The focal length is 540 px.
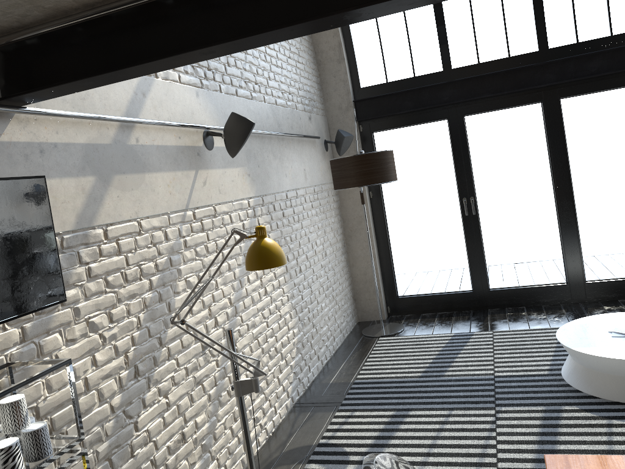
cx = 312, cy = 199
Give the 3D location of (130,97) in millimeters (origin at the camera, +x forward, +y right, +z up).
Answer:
(2884, -973, 544)

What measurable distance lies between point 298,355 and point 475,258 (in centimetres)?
262

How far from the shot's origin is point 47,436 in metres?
1.77

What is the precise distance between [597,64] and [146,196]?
194 inches

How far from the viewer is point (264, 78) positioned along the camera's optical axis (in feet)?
15.6

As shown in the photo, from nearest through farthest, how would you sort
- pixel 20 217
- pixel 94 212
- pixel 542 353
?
pixel 20 217 < pixel 94 212 < pixel 542 353

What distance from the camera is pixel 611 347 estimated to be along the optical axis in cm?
377

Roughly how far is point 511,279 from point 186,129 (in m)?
5.65

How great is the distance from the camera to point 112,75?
191cm

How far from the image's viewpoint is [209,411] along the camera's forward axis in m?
3.20

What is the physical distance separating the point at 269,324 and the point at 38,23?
9.22ft

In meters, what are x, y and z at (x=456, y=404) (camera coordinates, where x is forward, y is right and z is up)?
(3.93, 1.05, -1.49)

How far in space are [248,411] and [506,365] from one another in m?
2.22

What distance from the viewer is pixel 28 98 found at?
6.75ft

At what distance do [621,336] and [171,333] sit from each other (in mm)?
3176

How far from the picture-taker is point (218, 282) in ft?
11.5

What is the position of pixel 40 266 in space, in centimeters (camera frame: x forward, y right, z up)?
(170, -85, -21)

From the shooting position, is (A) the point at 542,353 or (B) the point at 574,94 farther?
(B) the point at 574,94

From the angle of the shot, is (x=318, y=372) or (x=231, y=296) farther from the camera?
(x=318, y=372)

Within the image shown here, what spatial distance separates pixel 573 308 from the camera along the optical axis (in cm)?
578

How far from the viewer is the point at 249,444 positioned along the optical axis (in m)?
2.58

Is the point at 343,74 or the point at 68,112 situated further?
the point at 343,74

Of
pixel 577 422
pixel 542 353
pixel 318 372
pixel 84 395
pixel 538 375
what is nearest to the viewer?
pixel 84 395
